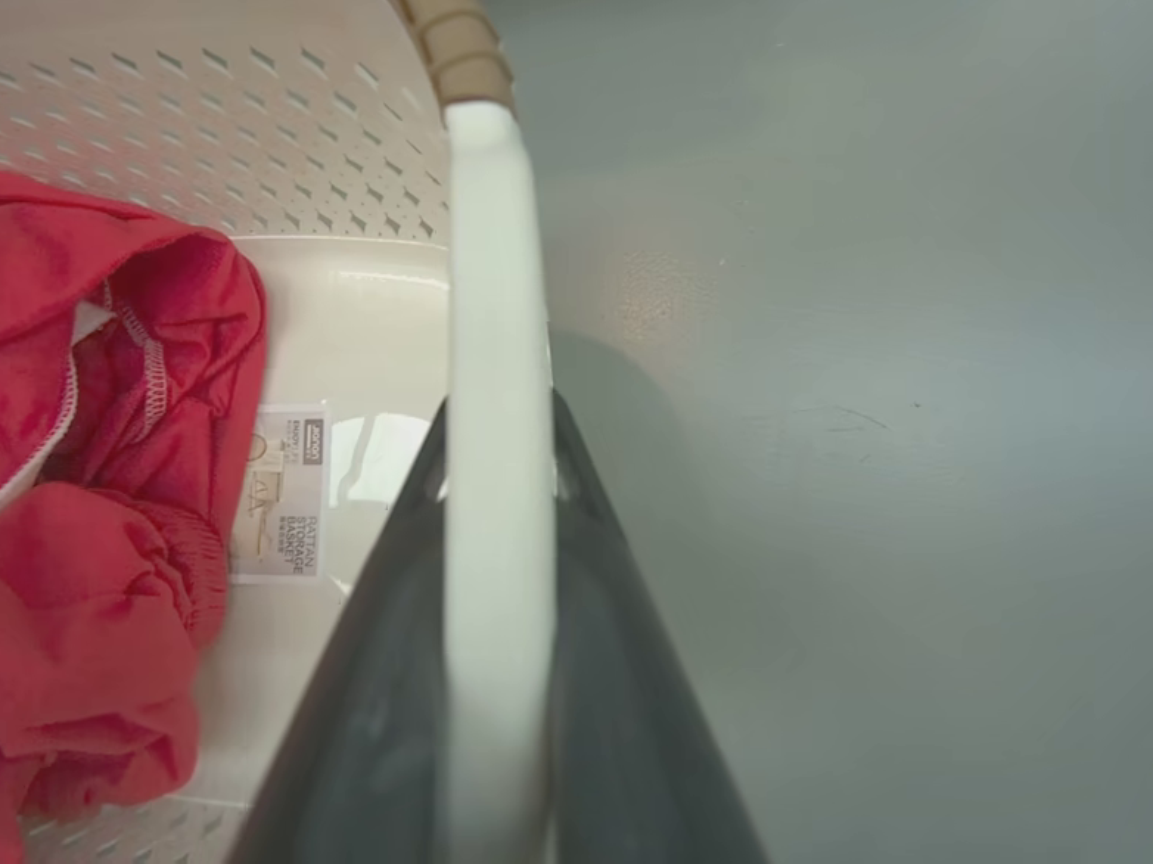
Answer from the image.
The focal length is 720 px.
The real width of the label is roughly 0.025 meters.
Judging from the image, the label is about 0.051 meters long.
